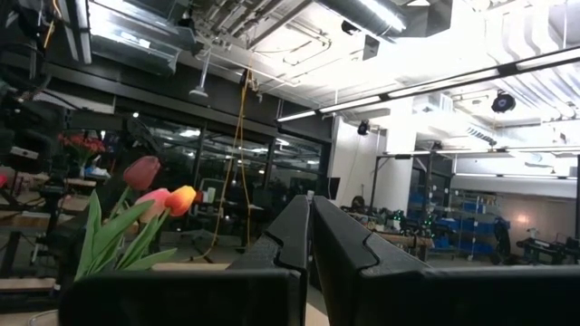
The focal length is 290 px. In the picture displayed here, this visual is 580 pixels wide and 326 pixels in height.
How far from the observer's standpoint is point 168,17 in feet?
10.737

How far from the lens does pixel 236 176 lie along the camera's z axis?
4819 mm

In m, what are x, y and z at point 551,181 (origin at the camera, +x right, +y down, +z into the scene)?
(4.031, 0.334, 4.460)

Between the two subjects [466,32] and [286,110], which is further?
[286,110]

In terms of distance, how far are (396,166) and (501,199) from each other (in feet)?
5.686

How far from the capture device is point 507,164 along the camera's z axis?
4750mm

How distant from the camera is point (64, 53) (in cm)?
393.1

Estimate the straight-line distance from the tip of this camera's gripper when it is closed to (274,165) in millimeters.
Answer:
4967

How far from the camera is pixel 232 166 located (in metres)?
4.845

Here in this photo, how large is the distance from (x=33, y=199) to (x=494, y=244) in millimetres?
5570

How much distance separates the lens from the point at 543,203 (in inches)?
174.60

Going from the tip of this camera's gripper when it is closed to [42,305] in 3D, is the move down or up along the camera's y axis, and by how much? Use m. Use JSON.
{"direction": "down", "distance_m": 0.266}

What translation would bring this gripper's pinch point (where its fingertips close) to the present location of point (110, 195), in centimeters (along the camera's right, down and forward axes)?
(-41.9, 6.2, 55.8)

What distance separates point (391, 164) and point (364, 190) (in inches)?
24.43

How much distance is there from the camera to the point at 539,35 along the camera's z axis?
2463 mm

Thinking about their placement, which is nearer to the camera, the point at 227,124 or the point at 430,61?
the point at 430,61

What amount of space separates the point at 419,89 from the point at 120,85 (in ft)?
13.332

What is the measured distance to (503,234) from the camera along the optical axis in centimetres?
454.0

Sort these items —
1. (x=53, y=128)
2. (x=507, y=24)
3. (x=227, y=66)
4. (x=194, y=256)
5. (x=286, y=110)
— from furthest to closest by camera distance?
1. (x=286, y=110)
2. (x=227, y=66)
3. (x=194, y=256)
4. (x=507, y=24)
5. (x=53, y=128)

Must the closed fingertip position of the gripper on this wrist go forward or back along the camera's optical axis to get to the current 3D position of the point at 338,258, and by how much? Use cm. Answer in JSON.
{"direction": "back", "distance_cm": 4.0}

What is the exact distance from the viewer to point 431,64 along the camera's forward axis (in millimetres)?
3264

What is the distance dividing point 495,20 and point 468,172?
3.033m

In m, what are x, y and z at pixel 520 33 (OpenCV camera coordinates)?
(1.989, -1.087, 2.492)

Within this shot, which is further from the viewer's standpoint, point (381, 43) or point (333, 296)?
point (381, 43)

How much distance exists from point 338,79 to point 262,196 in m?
2.130

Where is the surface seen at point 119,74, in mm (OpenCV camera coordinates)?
(-2489, -1252, 4286)

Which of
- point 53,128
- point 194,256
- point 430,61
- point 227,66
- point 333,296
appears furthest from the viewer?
point 227,66
